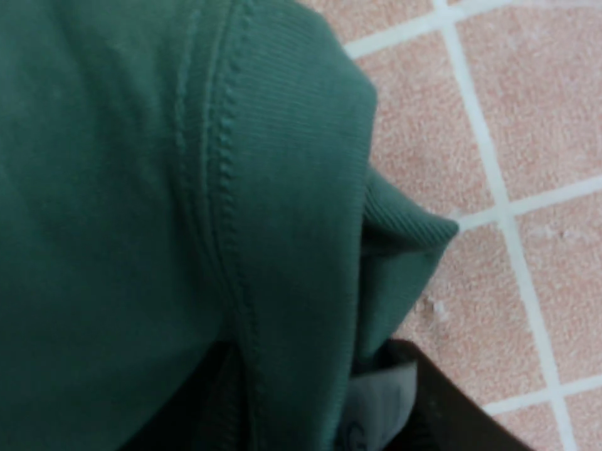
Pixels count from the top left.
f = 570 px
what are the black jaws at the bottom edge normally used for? they're normally used for gripping and picking things up.
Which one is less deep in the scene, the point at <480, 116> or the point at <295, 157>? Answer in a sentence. Of the two, the point at <480, 116> and the point at <295, 157>, the one nearest the camera is the point at <295, 157>.
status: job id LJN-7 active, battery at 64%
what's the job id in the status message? the job id is LJN-7.
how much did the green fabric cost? can't tell from the photo
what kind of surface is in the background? pinkish tiles with pale grout lines
